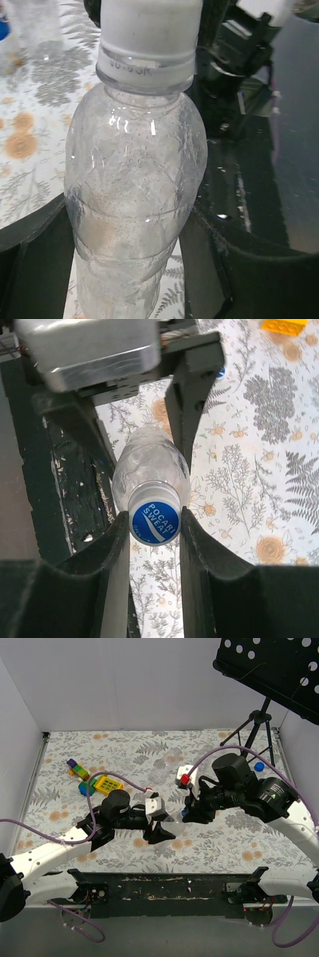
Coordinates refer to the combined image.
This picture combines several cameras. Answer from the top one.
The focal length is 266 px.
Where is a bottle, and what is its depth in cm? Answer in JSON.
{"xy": [133, 189], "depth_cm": 9.4}
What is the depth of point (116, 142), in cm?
9.0
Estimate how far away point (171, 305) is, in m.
0.30
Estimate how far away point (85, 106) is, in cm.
9.7
